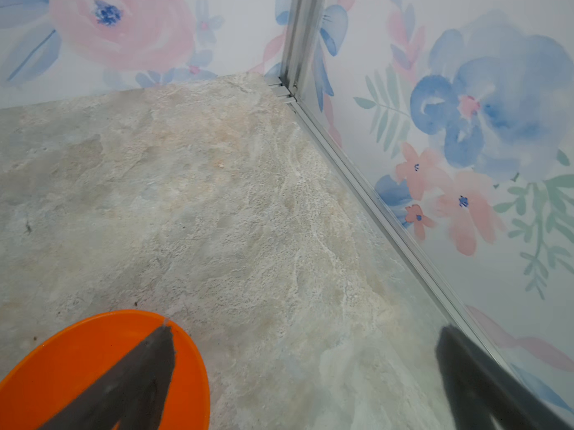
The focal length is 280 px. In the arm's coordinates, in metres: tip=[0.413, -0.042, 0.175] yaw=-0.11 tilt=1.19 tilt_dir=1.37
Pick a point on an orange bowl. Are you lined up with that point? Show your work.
Orange bowl: pixel (66, 363)
Where the gripper would land if it went straight down: (262, 398)
Offset right in the picture ≈ -0.125 m
Offset up in the picture ≈ 0.008 m
Picture right, in the arm's axes = (cos(yaw), sin(yaw)) = (cos(-0.11), sin(-0.11)) = (0.994, -0.110)
Picture up, in the arm's axes = (-sin(yaw), cos(yaw)) = (0.110, 0.994)
Move = offset right * picture right + offset up * picture up = -0.125 * (0.994, -0.110) + 0.008 * (0.110, 0.994) = (-0.123, 0.022) m
New position = tip + move = (0.413, -0.042) + (-0.123, 0.022) = (0.290, -0.020) m
Length of the move = sqrt((-0.123)^2 + 0.022^2) = 0.125 m
Lined up (within 0.02 m)? 0.125 >= 0.02, so no
